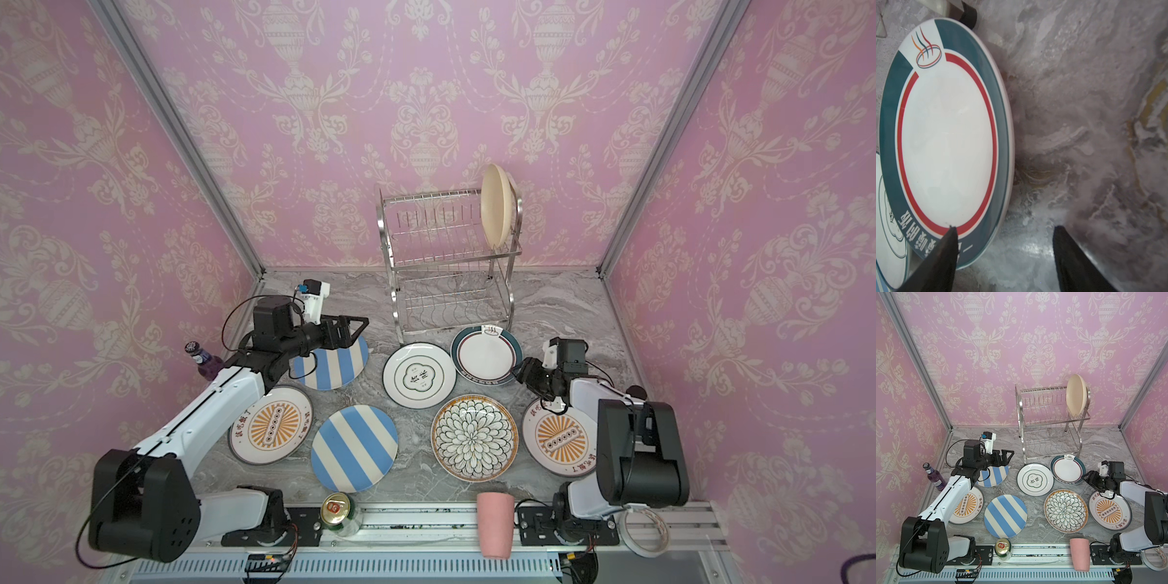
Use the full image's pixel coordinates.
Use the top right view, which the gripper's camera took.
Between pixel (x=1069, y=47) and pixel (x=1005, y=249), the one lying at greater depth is pixel (x=1005, y=249).
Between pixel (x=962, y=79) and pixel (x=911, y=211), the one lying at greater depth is pixel (x=911, y=211).
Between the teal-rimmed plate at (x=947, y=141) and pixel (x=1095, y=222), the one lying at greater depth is the teal-rimmed plate at (x=947, y=141).
